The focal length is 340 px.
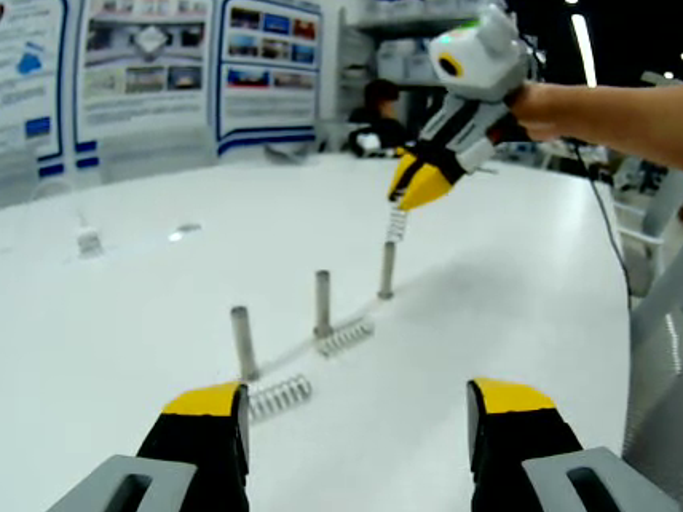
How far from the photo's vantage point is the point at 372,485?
0.503ft

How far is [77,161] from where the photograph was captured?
59.04 inches

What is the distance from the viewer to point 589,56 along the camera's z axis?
10.047ft

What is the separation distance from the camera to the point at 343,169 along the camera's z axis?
40.99 inches

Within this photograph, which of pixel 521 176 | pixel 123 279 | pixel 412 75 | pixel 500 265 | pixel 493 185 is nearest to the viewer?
pixel 123 279

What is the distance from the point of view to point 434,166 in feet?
0.896

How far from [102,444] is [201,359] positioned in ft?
0.355

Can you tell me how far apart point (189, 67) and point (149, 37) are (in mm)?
363

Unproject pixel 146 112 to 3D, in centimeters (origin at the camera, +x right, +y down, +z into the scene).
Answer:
(-123.2, -86.5, 171.6)

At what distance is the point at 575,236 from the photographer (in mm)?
529

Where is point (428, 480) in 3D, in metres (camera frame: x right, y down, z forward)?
(0.047, 0.127, 0.155)

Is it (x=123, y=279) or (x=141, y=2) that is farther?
(x=141, y=2)

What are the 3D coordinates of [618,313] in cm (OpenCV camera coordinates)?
(31.7, 7.5, 29.0)

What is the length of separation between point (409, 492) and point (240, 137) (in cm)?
246.2

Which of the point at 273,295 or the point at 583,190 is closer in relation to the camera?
the point at 273,295

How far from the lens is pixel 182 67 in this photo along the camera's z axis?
1.769 metres

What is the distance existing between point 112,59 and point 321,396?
2.193m

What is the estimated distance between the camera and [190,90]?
187.1cm

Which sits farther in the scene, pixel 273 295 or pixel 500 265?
pixel 500 265

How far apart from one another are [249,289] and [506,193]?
0.763m

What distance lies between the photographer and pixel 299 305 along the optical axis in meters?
0.323

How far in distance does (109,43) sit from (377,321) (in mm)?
2185

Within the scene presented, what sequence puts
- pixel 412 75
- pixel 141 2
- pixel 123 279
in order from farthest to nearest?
pixel 412 75 → pixel 141 2 → pixel 123 279
